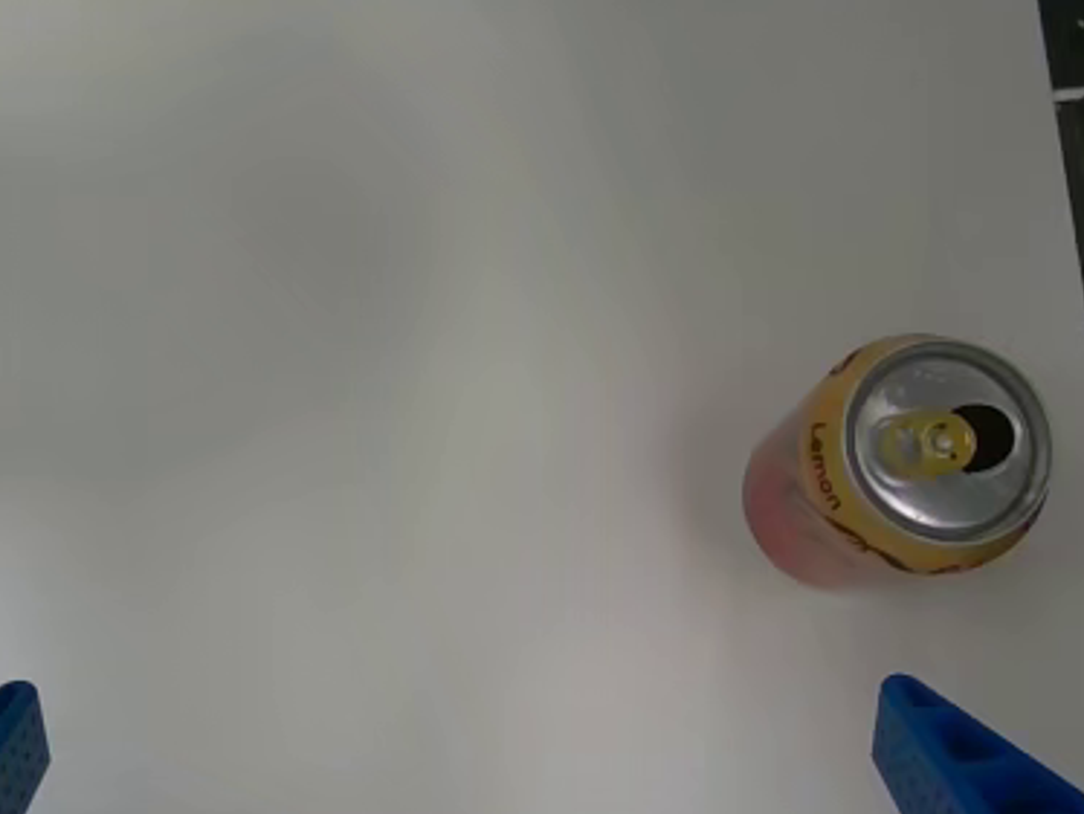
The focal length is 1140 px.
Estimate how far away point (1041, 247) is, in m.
0.43
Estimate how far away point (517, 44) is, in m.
0.46
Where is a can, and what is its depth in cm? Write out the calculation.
Pixel: (894, 456)
Opposite edges: (880, 339), (911, 574)
Span in pixels = sqrt((911 - 880)**2 + (574 - 339)**2) = 237 px
True span ~ 6.3 cm
Distance = focal length * true span / span in pixels = 1140 * 6.3 / 237 = 30.3 cm
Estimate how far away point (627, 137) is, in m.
0.45
